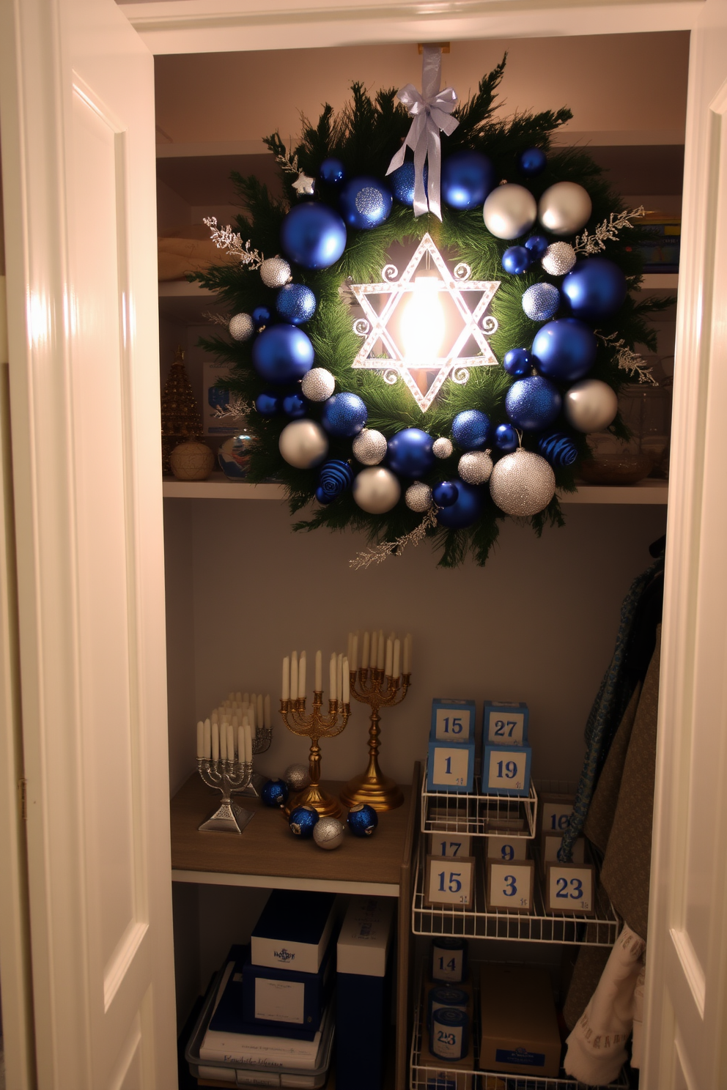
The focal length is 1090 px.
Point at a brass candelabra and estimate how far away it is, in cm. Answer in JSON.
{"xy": [373, 775], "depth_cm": 164.6}
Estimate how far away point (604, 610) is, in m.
1.67
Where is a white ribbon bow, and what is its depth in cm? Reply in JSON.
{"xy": [426, 129], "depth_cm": 127.2}
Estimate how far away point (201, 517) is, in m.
1.74
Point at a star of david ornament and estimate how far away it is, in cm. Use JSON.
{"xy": [458, 343], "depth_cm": 133.5}
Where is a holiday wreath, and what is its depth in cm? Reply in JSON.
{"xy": [432, 330], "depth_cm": 134.3}
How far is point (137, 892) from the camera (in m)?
1.11
